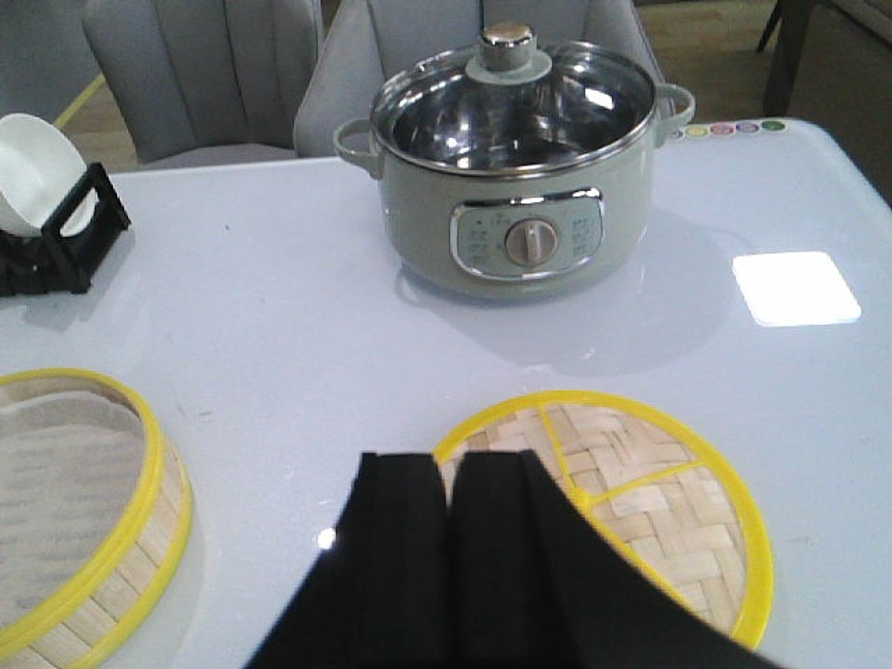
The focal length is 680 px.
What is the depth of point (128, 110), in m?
1.423
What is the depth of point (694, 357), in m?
0.540
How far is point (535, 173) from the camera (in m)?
0.498
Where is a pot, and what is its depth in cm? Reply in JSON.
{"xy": [521, 188], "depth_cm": 50.4}
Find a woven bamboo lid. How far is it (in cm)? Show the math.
Position in the image: (651, 487)
Edge pixels: (481, 412), (771, 564)
Span in the image = √((771 - 481)² + (564 - 412)²) = 327 px
Actual span ≈ 20.0 cm
Distance = focal length · actual span / span in the image = 680 · 20.0 / 327 = 41.6 cm
